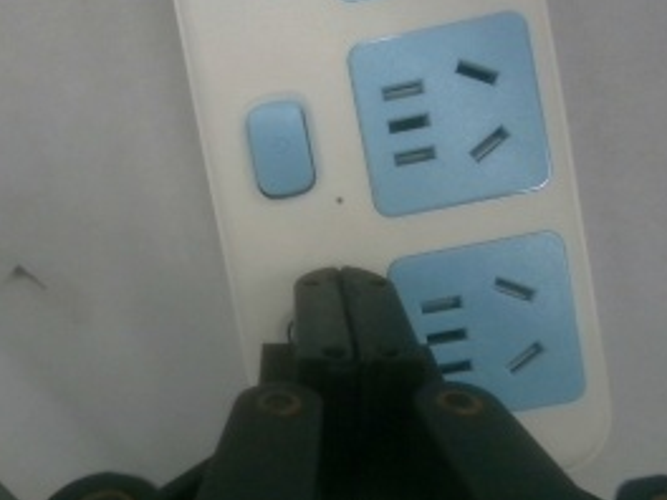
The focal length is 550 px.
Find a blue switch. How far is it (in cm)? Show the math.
Position in the image: (281, 147)
Endpoints: (271, 101), (288, 195)
Apparent size = √((288 - 271)² + (195 - 101)²) = 96 px
Physical size ≈ 1.8 cm
Distance from the camera = focal length × physical size / apparent size = 550 × 1.8 / 96 = 10.3 cm
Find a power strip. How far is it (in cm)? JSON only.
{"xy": [413, 112], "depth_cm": 10.4}
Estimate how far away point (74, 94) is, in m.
0.14
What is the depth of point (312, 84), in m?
0.10
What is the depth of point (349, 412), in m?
0.08
